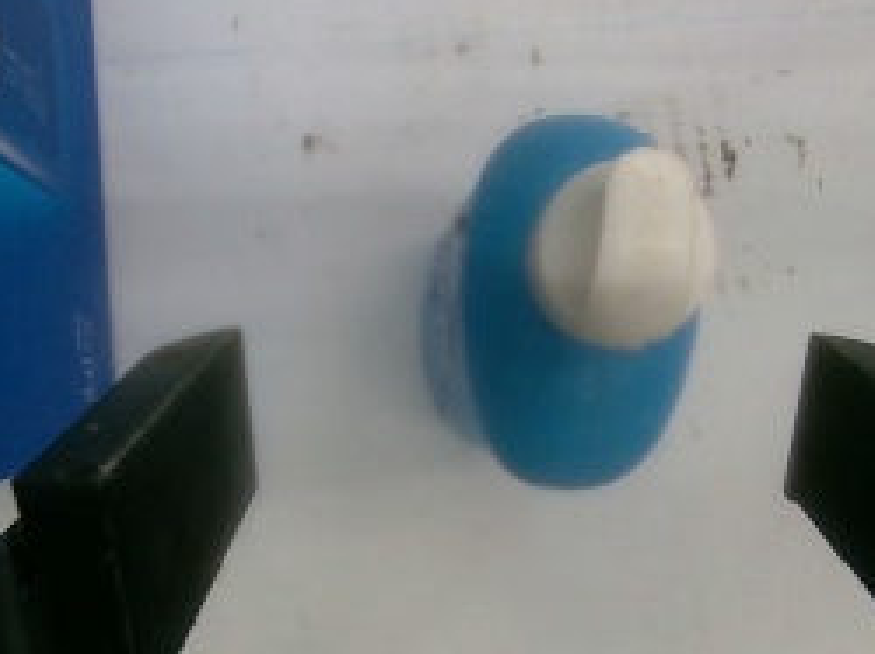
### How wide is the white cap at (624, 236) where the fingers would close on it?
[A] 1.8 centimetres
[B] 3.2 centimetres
B

